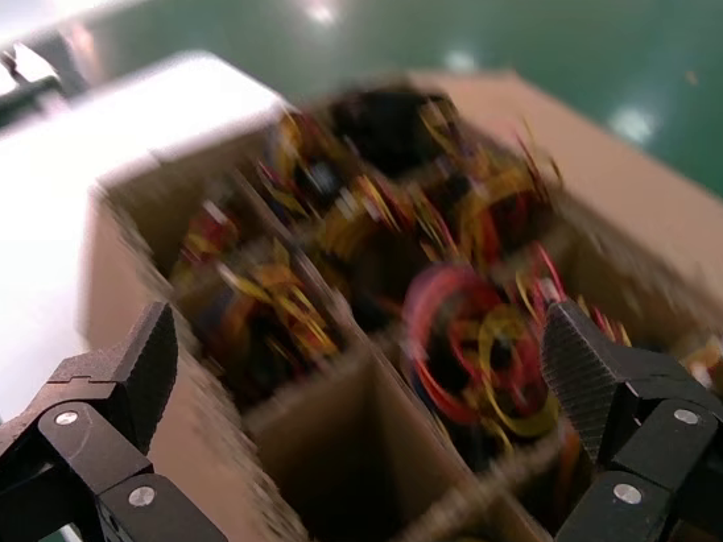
Along the viewing direction, how far away is the spot at x=673, y=185?
A: 0.416 m B: 0.198 m
Answer:
A
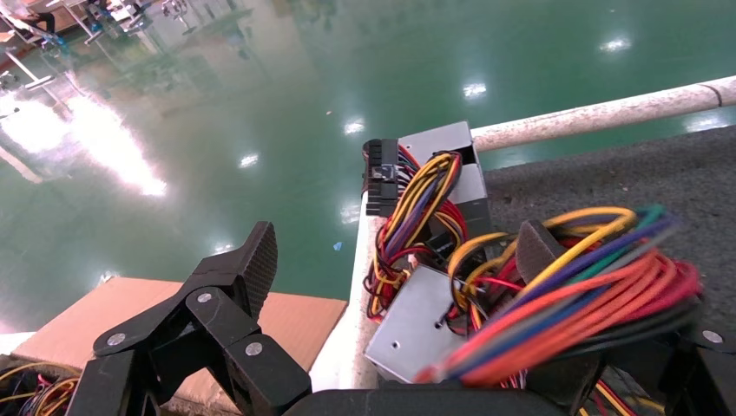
Along the viewing direction, how far away is the spot at x=23, y=352?
A: 0.421 m B: 0.162 m C: 0.261 m
Answer:
A
